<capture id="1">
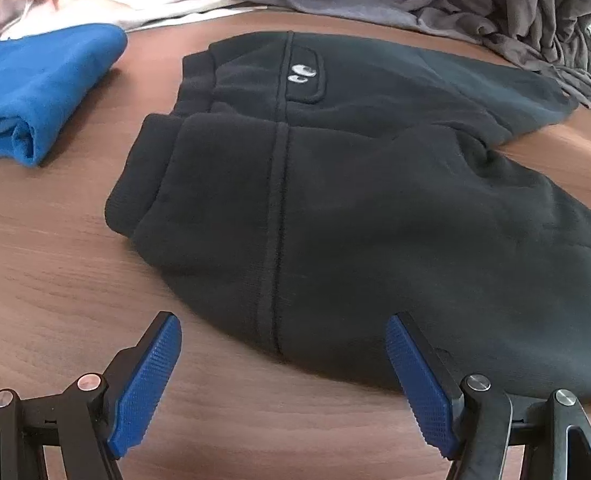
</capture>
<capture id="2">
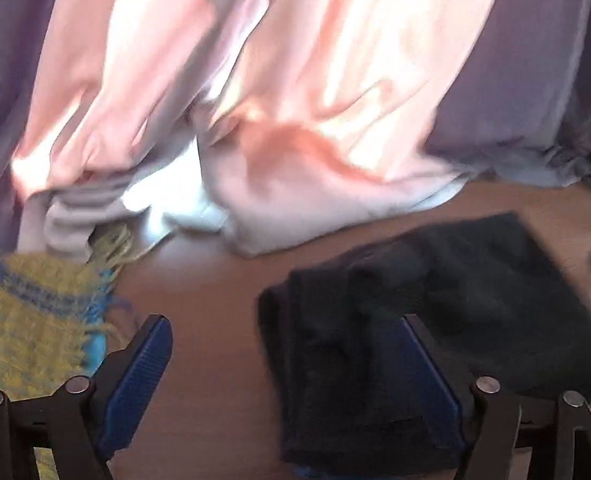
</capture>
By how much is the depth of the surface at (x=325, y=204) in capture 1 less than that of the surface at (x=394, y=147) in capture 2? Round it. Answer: 0.26 m.
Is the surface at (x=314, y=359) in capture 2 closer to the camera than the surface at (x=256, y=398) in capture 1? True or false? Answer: False.
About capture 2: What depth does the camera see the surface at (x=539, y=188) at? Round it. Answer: ~0.53 m.
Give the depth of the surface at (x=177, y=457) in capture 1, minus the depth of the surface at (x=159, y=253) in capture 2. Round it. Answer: -0.26 m.
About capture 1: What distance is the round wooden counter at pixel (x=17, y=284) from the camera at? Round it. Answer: ~0.14 m.
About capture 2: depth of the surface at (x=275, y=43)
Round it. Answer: ~0.21 m.
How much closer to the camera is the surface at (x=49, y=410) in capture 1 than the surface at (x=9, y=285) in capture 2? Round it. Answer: 0.17 m.
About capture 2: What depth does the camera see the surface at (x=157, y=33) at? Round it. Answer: ~0.23 m.
